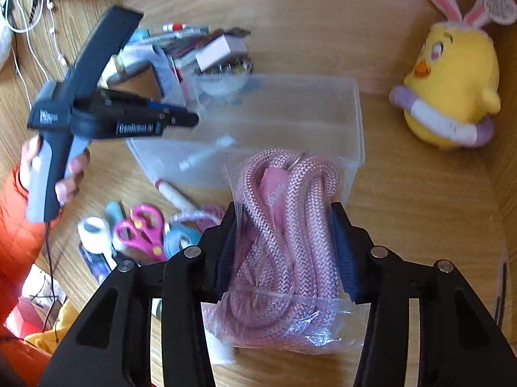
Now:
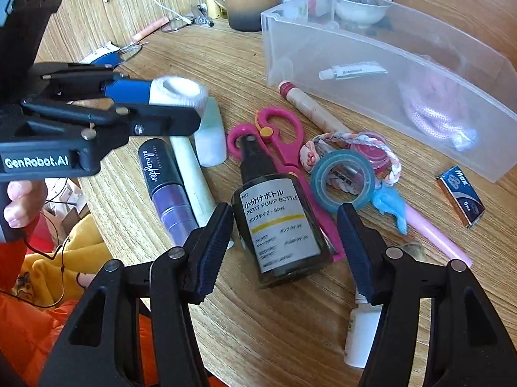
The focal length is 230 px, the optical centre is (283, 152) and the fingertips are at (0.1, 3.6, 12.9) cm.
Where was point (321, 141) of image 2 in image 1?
[174, 223]
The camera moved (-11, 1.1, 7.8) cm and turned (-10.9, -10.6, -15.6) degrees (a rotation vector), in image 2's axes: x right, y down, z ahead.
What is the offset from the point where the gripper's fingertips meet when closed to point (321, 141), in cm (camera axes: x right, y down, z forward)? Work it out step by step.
In image 1: (174, 223)
Lens distortion: too large to triangulate
Estimated depth ≈ 16.2 cm
Right of the camera = (x - centre x) × depth / focal length = (321 - 283) × 16.2 / 230 = 2.7 cm
Down from the camera = (y - centre y) × depth / focal length = (141 - 152) × 16.2 / 230 = -0.8 cm
Offset = (right, down, depth) - fingertips = (2.7, -0.8, 16.2) - (0.1, 3.6, 12.9) = (2.6, -4.4, 3.3) cm
Between the fingers? no
